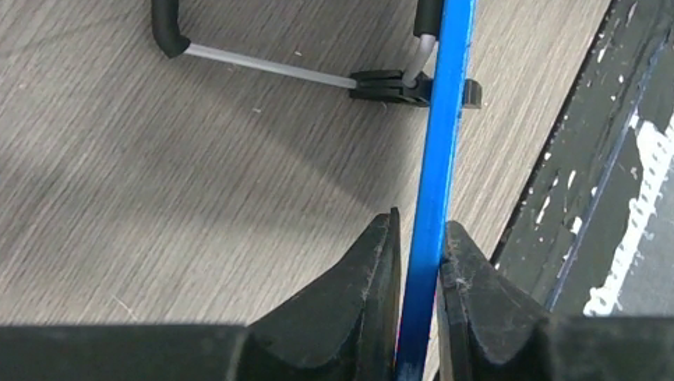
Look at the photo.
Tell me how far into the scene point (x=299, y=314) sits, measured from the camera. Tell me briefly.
It's about 8.7 centimetres away.
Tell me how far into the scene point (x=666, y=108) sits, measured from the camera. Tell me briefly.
It's about 44.6 centimetres away.
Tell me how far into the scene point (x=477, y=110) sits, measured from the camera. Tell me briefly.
It's about 35.4 centimetres away.
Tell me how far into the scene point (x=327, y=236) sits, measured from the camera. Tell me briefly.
It's about 31.5 centimetres away.
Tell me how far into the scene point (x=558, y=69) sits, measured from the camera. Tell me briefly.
It's about 38.5 centimetres away.
